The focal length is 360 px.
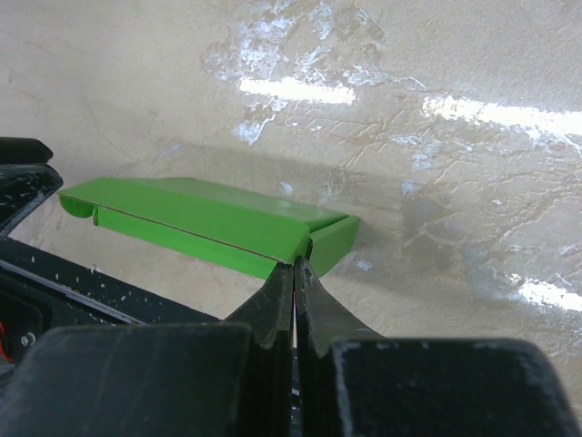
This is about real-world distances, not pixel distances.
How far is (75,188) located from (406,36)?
19.4 centimetres

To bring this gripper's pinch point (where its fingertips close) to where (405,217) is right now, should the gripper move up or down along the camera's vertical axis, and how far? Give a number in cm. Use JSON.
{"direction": "up", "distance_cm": 2.2}

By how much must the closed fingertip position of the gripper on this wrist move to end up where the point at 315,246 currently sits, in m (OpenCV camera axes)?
(0.009, -0.009, 0.002)

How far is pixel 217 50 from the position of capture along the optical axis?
24.4 centimetres

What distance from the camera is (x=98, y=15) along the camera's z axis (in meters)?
0.280

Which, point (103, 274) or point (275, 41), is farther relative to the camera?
point (103, 274)

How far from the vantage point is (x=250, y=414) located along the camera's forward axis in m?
0.042

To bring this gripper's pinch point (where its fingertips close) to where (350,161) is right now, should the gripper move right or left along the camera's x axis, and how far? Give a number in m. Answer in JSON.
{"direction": "right", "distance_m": 0.033}

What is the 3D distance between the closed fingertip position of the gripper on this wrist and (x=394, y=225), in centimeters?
8.9

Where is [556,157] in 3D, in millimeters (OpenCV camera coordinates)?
(130, -34, 178)

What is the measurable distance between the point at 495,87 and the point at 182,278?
0.245 meters

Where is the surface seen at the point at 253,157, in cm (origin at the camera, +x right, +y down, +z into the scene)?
(-3.1, -4.6, 24.4)

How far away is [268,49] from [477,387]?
238 mm

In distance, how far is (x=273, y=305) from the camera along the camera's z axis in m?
0.094

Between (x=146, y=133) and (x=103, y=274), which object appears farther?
(x=103, y=274)

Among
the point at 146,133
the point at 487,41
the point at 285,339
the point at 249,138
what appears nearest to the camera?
the point at 285,339

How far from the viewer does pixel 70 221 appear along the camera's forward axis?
324mm

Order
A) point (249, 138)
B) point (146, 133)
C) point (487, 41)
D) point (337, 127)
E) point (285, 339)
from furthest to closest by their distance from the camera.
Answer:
1. point (146, 133)
2. point (249, 138)
3. point (337, 127)
4. point (487, 41)
5. point (285, 339)

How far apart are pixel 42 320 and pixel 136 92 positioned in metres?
0.239

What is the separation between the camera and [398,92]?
20.3 cm

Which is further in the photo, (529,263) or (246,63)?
(246,63)

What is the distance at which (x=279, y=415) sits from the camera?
64 mm

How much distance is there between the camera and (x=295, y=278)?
121mm

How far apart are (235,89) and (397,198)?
0.131 meters

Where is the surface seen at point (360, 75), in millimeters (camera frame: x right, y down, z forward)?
(37, -88, 210)

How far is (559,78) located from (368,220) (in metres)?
0.119

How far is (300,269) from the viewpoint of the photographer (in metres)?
0.128
